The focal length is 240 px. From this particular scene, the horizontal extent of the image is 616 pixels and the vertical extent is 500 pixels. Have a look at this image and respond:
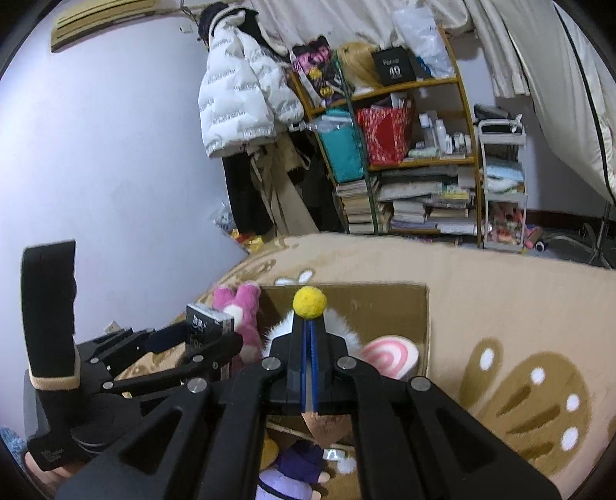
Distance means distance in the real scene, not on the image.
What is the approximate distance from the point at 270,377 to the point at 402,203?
3.530ft

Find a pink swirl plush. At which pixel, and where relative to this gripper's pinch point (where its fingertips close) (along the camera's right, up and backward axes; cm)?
[389,356], offset (7.9, -6.1, -7.6)

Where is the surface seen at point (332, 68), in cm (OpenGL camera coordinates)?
(11.0, 81.0, -79.2)

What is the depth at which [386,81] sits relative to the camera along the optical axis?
717 mm

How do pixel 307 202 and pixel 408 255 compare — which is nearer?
pixel 408 255

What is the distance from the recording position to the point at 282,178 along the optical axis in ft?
3.718

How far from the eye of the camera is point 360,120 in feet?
2.813

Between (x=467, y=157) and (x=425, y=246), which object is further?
(x=467, y=157)

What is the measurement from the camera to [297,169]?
1169 mm

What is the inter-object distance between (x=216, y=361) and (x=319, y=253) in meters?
0.403

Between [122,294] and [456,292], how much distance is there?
1.336m

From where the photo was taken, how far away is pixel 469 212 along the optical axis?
85.9 centimetres

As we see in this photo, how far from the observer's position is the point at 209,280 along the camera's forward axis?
1.305 meters

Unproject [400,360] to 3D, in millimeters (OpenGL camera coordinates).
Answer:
(89, -99, -197)

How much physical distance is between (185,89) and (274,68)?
0.614 m

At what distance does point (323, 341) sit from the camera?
92 millimetres

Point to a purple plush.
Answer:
(297,465)

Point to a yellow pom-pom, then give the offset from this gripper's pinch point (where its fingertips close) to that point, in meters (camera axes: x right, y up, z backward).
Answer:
[309, 303], offset (0.000, 0.014, 0.019)

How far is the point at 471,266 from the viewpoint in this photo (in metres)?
0.327

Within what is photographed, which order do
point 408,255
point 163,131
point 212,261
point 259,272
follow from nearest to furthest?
1. point 408,255
2. point 259,272
3. point 163,131
4. point 212,261
